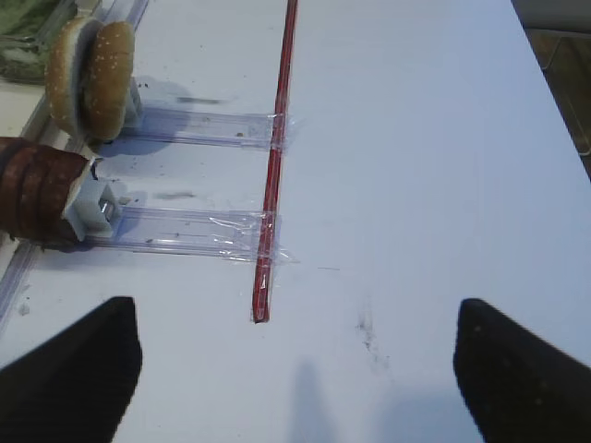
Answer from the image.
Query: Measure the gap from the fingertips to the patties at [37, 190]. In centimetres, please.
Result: Estimated at 22.9 cm.
